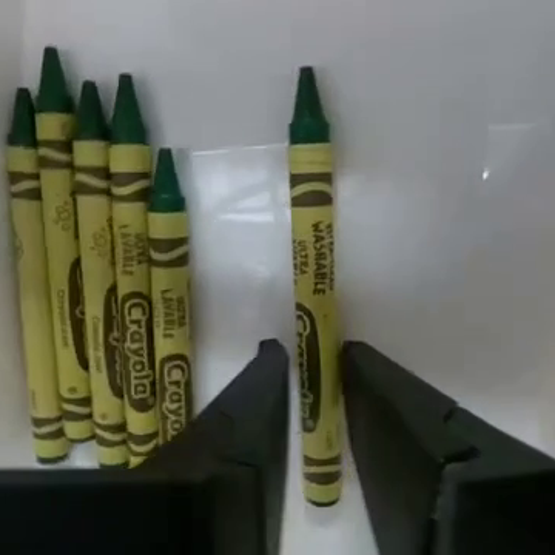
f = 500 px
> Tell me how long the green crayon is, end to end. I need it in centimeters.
9.6 centimetres.
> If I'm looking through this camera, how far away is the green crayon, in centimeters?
10.1 centimetres.
